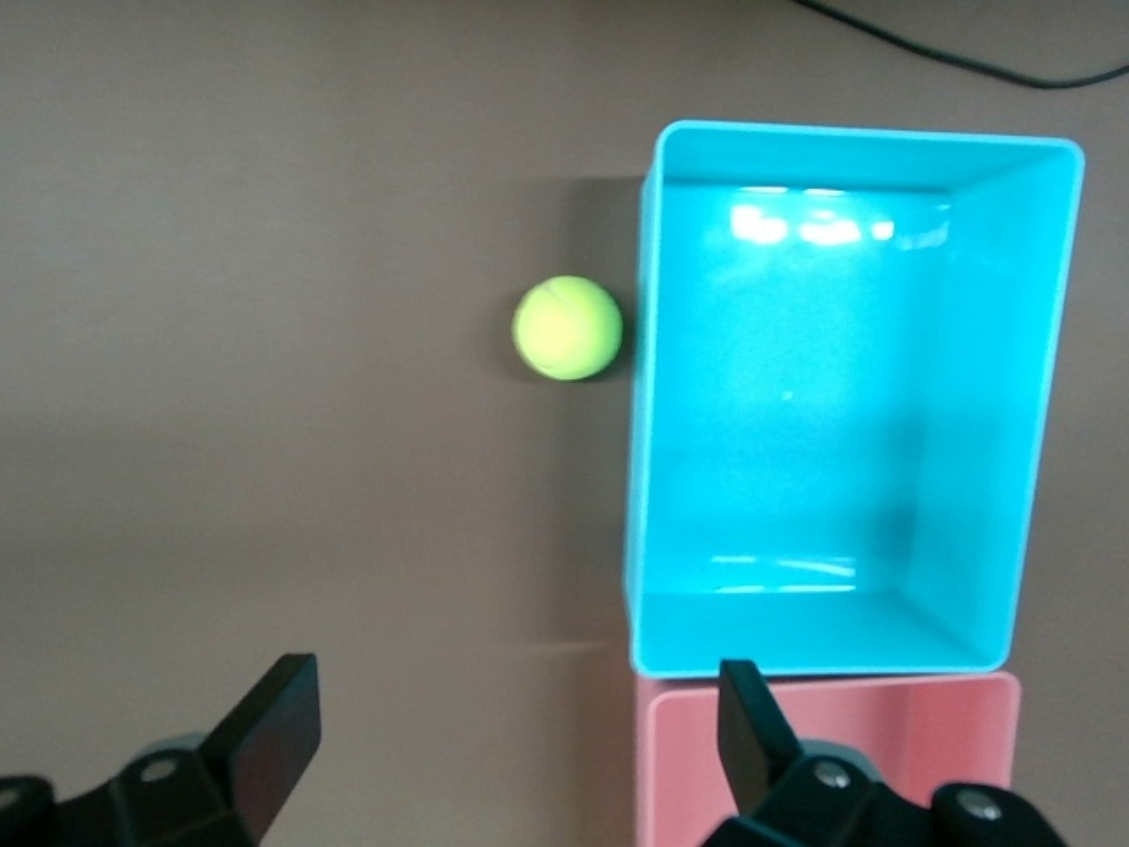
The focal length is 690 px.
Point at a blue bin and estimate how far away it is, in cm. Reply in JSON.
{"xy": [852, 290], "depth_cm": 48.4}
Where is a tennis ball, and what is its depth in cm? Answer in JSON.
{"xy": [567, 318], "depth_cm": 42.3}
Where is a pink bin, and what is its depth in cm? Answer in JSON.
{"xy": [930, 731], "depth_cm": 52.1}
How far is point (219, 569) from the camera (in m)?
0.49
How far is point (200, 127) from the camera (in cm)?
43.9
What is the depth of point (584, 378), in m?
0.48
